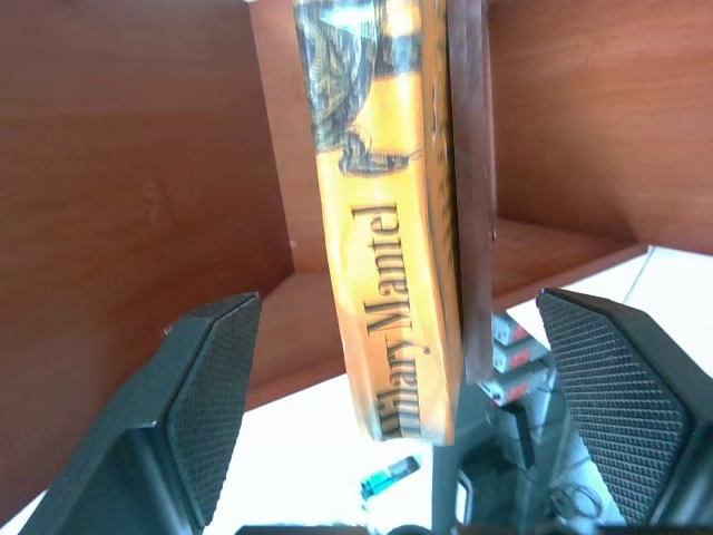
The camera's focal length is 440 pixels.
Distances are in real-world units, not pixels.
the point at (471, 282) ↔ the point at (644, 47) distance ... 21.1 cm
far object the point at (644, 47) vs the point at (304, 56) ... the point at (644, 47)
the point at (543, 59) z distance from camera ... 31.4 cm
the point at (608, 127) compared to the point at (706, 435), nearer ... the point at (706, 435)
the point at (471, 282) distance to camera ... 15.6 cm
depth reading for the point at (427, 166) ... 10.6 cm
